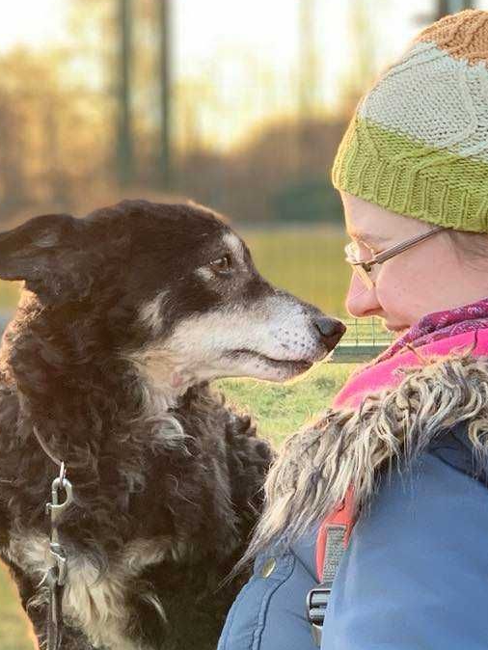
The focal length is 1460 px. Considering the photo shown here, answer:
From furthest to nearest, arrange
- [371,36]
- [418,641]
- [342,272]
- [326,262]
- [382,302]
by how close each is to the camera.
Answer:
1. [371,36]
2. [326,262]
3. [342,272]
4. [382,302]
5. [418,641]

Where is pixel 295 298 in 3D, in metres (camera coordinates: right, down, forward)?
(0.10, -0.05, 2.88)

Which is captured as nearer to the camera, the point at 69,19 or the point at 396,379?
the point at 396,379

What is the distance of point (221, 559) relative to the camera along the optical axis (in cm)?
241

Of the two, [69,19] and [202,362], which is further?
[69,19]

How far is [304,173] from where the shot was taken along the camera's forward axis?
9170mm

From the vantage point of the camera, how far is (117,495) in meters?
2.43

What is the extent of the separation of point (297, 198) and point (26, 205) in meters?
1.97

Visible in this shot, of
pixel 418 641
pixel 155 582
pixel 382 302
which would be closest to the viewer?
pixel 418 641

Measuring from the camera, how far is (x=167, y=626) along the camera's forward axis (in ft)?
7.85

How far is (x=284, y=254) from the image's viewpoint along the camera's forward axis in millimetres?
7534

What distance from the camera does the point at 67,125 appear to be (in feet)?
32.6

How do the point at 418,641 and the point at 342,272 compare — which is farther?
the point at 342,272

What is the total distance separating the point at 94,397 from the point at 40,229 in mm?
310

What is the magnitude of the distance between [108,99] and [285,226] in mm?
1644

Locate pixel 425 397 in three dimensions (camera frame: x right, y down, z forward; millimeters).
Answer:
(158, 64, 1280)

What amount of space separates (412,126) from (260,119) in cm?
776

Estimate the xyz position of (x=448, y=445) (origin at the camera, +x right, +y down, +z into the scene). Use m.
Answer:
(0.18, 0.10, 1.27)

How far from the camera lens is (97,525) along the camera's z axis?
2398mm

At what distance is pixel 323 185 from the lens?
9170 millimetres

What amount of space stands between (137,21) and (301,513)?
8520 millimetres

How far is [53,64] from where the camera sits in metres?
9.88

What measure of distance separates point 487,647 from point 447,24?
0.72 meters
